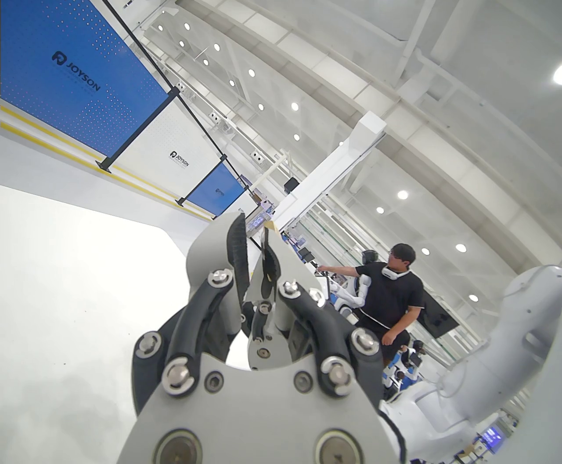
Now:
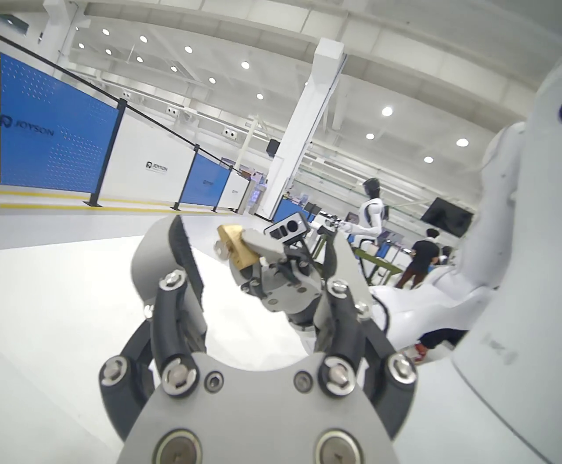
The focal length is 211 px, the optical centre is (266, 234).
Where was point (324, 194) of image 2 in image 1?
[321, 245]
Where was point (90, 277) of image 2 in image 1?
[65, 249]
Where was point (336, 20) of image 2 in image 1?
[387, 102]
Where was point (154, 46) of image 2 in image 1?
[223, 57]
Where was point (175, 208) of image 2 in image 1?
[179, 203]
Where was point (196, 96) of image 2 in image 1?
[241, 114]
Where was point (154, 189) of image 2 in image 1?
[167, 177]
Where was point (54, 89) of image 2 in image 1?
[119, 51]
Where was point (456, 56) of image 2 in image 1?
[481, 171]
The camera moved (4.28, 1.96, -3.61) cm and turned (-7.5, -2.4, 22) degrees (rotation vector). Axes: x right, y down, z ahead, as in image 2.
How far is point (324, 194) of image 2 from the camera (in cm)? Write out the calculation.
Same point in image 1: (321, 245)
Lens distortion: small
With the camera's turn undone = (321, 245) rotated by (7.5, 2.4, -22) degrees = (326, 194)
Parallax in x = 326 - 324 = 2 px, too small to triangulate
Depth by eye ~ 719.4 cm
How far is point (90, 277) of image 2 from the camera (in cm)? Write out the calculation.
Same point in image 1: (65, 249)
Lens distortion: too large to triangulate
Depth by eye ~ 39.6 cm
